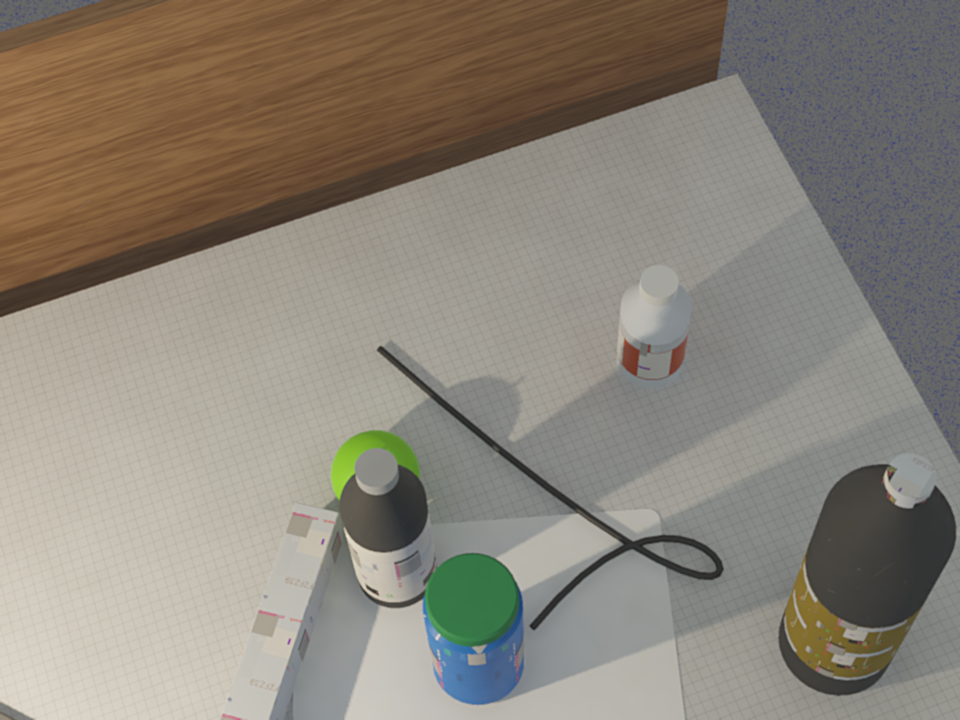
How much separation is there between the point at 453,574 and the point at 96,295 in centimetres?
47.9

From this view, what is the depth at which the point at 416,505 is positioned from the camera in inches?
48.39

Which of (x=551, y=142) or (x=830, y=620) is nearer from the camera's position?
(x=830, y=620)

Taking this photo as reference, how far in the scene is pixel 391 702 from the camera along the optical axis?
1.313 m

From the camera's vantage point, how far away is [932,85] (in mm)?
2681

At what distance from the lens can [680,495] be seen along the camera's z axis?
4.556 feet

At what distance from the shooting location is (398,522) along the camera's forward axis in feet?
4.005

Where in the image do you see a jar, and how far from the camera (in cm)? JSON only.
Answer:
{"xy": [475, 628], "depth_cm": 118.5}

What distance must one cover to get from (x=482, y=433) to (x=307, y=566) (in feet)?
0.631

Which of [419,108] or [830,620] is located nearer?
[830,620]

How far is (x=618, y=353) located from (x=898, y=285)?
1197 mm

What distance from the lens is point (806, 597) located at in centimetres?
120.2

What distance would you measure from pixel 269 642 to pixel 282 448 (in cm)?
19.1

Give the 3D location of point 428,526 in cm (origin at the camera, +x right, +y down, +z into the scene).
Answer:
(-3.8, 12.4, 126.8)

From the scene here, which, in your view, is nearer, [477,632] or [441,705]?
[477,632]

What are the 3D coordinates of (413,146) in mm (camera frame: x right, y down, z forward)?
(-62, -199, 1591)

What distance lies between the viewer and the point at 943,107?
2660mm

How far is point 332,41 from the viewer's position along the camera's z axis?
4.668 feet
